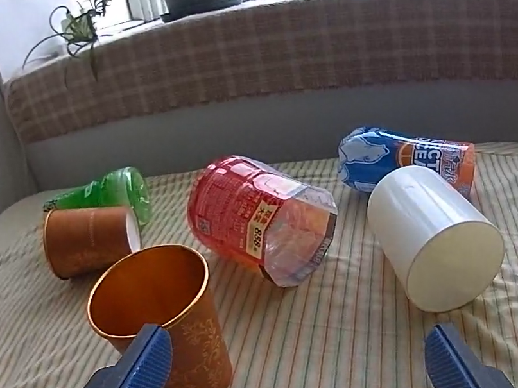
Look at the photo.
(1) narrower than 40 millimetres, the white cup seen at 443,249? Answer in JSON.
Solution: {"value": false}
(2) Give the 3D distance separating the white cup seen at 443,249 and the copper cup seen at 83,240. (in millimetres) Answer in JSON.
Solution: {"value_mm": 295}
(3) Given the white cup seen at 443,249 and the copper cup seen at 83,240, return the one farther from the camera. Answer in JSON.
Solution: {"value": "copper cup"}
